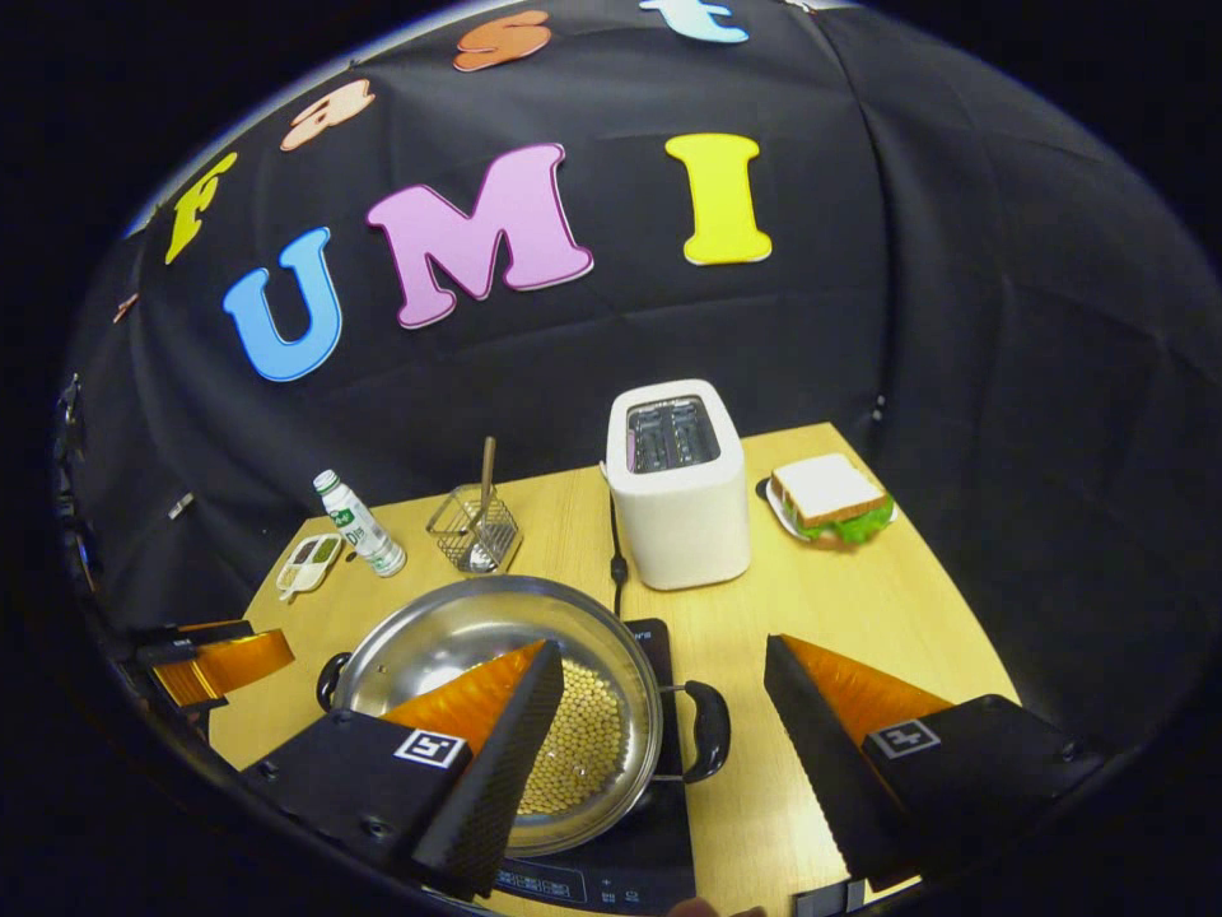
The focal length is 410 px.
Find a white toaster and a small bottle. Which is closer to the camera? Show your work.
White toaster: pixel (675, 456), depth ≈ 36.4 cm
Small bottle: pixel (364, 533), depth ≈ 47.7 cm
Comparison: 36.4 < 47.7
Answer: white toaster
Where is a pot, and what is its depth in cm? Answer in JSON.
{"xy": [477, 619], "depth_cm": 31.2}
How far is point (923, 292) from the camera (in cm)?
62.0
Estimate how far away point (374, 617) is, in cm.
44.7
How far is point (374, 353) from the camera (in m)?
0.616
